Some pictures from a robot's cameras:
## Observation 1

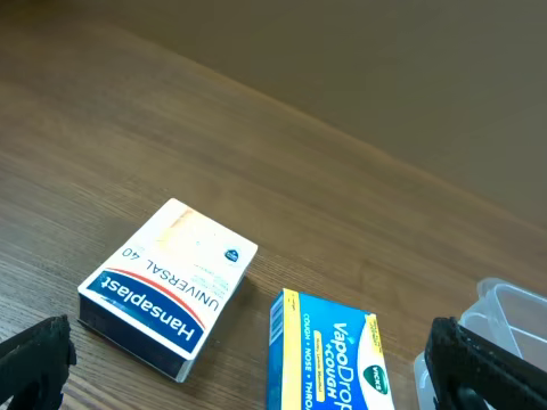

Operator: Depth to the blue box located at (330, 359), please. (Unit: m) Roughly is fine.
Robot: Approximately 0.25m.
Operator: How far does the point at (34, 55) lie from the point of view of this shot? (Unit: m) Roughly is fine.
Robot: Depth: 0.45m.
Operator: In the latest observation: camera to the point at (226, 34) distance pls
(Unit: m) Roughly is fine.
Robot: The point at (226, 34) sits about 0.57m away.
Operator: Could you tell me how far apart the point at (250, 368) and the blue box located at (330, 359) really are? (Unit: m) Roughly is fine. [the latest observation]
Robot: Around 0.05m, point to point.
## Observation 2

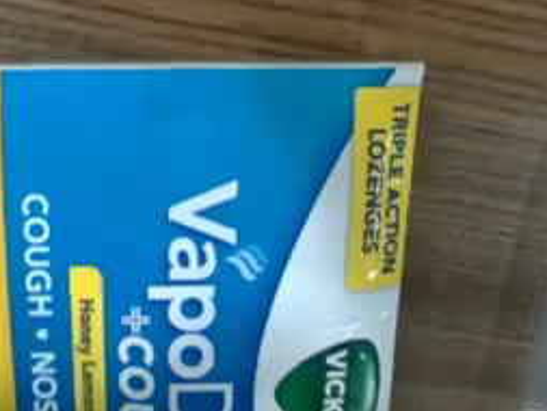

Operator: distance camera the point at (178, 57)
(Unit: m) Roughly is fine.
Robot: 0.14m from the camera.
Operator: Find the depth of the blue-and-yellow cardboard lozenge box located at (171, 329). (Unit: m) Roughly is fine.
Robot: 0.12m.
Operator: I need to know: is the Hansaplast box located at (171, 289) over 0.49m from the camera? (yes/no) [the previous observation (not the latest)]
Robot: No
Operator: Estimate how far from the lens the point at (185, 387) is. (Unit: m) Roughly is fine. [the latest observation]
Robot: 0.12m or so.
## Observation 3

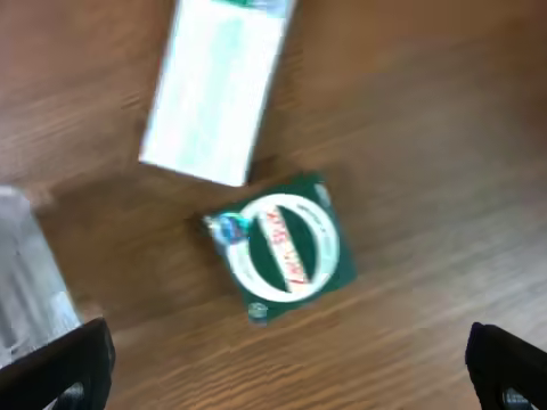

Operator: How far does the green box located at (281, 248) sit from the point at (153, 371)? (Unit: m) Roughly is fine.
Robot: Straight line: 0.11m.
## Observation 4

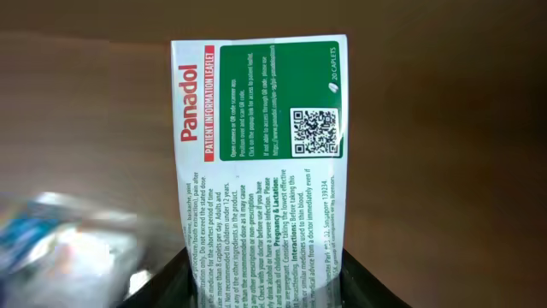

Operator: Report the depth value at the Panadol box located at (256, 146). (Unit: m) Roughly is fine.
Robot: Depth: 0.08m.
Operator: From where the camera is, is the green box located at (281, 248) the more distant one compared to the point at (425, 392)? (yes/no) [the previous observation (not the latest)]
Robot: No
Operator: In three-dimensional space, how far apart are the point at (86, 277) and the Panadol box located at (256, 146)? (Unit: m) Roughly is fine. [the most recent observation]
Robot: About 0.29m.
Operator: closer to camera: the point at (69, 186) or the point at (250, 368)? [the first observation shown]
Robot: The point at (250, 368) is nearer.
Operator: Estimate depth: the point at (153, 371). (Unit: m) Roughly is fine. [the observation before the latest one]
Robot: The camera is 0.22m from the point at (153, 371).
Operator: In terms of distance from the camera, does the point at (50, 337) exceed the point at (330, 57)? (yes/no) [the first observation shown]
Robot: No
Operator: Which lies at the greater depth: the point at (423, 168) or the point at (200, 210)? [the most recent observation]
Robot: That would be the point at (423, 168).
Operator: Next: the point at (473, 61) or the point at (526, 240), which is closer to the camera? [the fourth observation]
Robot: The point at (526, 240) is closer to the camera.
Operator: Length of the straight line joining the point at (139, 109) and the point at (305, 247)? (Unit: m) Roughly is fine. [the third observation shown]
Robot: About 0.12m, straight-line.
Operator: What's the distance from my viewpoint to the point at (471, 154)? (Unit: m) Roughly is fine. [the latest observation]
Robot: It's 0.42m away.
